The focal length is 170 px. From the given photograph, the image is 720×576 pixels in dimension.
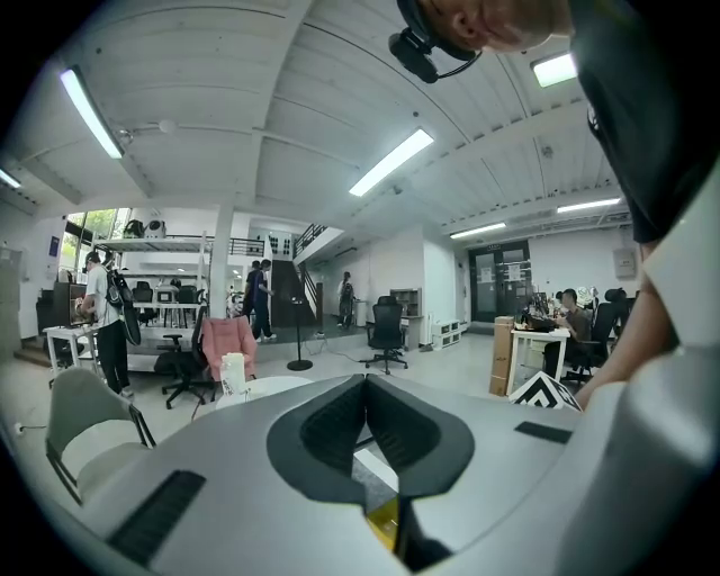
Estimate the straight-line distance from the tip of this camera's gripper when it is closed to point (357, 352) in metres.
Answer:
3.394

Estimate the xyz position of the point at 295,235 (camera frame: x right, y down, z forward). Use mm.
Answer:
(-3038, -2393, 7094)

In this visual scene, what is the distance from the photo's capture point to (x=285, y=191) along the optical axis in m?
2.471

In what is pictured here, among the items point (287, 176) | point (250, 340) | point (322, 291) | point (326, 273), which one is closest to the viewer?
point (250, 340)

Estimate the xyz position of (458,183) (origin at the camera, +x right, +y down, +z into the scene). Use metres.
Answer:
(1.472, -1.645, 2.207)

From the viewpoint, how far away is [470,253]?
4.872 metres

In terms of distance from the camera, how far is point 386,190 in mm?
2560

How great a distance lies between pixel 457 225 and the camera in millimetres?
3543

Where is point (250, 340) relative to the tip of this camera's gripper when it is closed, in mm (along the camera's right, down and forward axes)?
(-1401, 574, 1718)

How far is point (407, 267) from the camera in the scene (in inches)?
151.97

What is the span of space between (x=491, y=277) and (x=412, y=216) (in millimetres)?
3181

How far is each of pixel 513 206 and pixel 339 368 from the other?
4386 millimetres

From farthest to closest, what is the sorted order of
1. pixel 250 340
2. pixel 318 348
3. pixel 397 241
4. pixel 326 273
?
1. pixel 326 273
2. pixel 397 241
3. pixel 318 348
4. pixel 250 340

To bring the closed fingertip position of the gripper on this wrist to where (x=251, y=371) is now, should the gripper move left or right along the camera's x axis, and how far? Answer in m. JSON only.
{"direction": "left", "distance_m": 1.347}

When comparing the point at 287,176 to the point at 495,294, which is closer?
the point at 287,176

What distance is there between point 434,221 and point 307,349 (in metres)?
3.850

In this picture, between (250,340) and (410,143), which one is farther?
(250,340)

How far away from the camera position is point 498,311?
13.936 ft

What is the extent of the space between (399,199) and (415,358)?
2915mm

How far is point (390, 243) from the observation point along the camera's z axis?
4238mm

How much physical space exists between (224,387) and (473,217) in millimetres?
4445

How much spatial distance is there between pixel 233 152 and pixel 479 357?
4.932 meters

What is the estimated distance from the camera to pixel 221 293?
2.144m

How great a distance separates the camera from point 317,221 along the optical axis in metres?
3.105

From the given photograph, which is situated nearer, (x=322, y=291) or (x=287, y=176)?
(x=287, y=176)

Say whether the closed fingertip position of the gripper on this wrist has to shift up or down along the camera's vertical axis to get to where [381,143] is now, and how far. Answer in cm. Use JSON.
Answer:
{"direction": "up", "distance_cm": 173.2}

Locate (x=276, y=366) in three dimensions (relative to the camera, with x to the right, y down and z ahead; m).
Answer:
(-1.412, 1.242, 2.442)
